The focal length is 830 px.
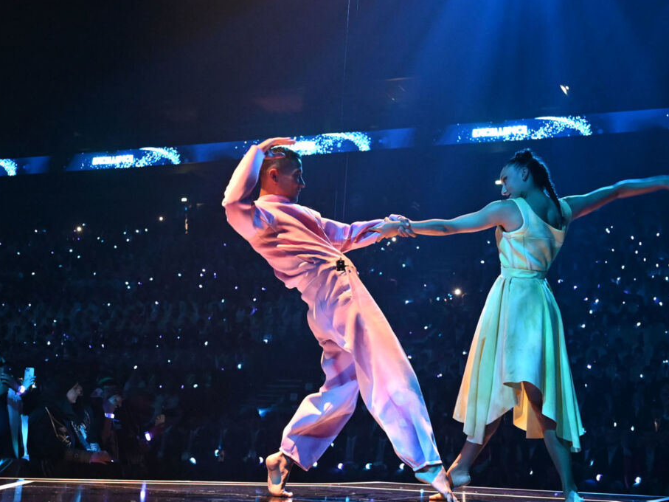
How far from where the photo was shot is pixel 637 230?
9373 mm

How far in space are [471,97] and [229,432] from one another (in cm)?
464

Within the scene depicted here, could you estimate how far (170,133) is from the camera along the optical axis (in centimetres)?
1077

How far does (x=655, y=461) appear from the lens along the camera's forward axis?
6.36m

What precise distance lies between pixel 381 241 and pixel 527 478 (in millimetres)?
4145

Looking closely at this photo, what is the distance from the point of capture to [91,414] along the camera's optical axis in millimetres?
7300

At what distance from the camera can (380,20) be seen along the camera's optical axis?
29.3 feet

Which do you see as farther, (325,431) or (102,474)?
(102,474)

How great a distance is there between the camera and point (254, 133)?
10571 millimetres

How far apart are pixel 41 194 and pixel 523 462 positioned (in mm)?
7933

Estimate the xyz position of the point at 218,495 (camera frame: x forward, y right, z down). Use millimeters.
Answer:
(3632, -517, 1091)

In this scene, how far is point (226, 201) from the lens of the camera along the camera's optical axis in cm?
362

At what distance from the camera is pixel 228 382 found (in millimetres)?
8852

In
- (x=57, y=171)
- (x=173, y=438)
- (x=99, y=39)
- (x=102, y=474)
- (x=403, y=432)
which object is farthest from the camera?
(x=57, y=171)

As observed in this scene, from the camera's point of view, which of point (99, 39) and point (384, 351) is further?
point (99, 39)

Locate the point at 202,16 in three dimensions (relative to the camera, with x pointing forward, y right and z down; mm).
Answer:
(9045, -1440, -2548)

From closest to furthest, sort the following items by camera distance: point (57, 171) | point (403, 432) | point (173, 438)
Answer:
1. point (403, 432)
2. point (173, 438)
3. point (57, 171)

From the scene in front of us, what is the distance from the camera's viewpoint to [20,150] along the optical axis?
36.5 feet

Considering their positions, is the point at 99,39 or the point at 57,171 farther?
the point at 57,171

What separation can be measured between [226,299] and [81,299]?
2.16 meters

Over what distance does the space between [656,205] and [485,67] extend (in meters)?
2.54

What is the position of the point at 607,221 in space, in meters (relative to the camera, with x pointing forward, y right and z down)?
(9.55, 3.10, -0.33)

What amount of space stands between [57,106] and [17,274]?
2346 millimetres
